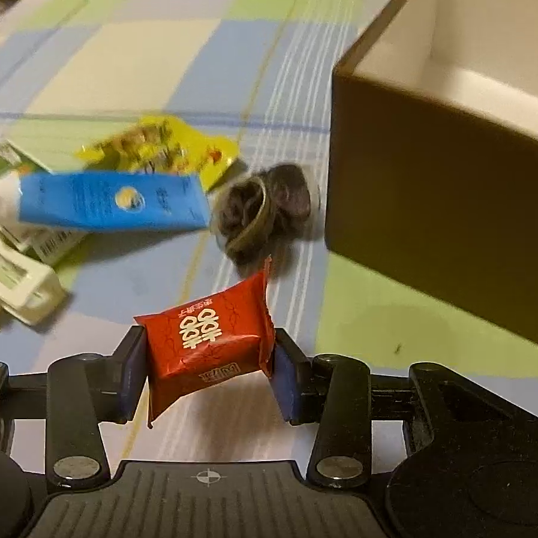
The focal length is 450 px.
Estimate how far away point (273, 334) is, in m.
0.123
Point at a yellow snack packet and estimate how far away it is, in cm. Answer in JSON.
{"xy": [161, 149], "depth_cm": 31.0}
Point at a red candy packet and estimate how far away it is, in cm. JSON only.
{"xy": [206, 347], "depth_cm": 12.6}
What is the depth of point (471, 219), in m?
0.169
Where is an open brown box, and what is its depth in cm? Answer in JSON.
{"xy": [503, 200], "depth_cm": 15.1}
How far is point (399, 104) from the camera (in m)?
0.154
